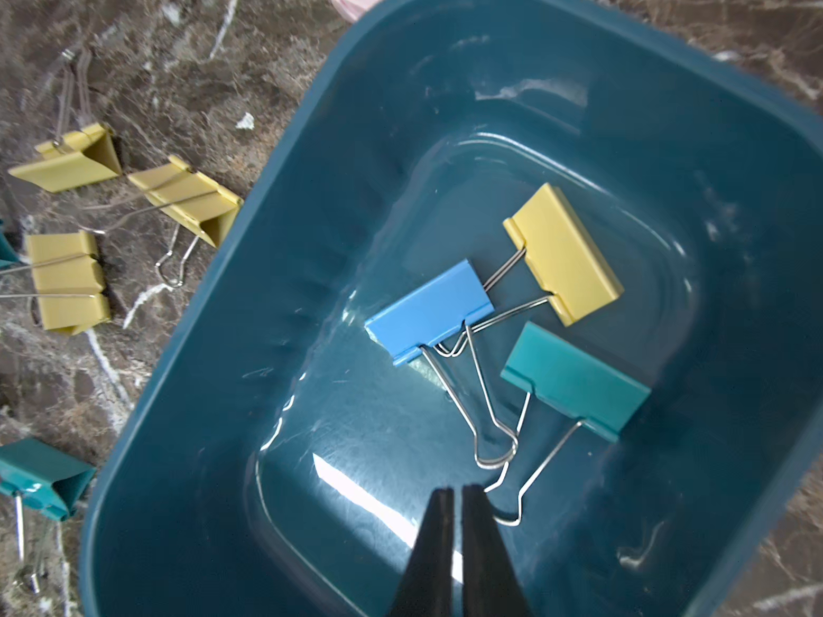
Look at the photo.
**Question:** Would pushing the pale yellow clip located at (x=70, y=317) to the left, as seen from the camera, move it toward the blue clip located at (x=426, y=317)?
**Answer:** No

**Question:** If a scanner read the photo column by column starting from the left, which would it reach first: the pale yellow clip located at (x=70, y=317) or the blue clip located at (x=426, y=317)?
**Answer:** The pale yellow clip

